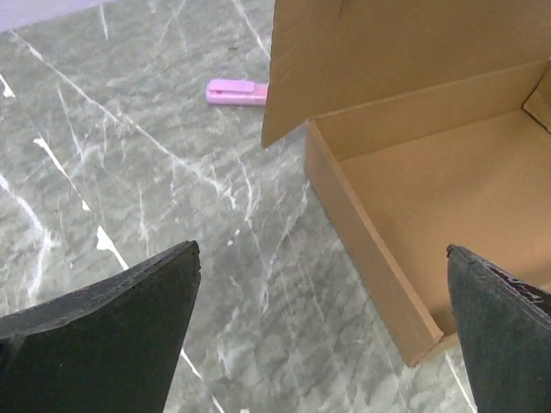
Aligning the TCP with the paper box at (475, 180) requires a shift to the right.
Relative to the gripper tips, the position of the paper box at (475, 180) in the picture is higher.
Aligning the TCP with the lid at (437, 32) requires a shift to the right.
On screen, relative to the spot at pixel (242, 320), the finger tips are higher.
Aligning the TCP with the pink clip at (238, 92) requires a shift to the left.
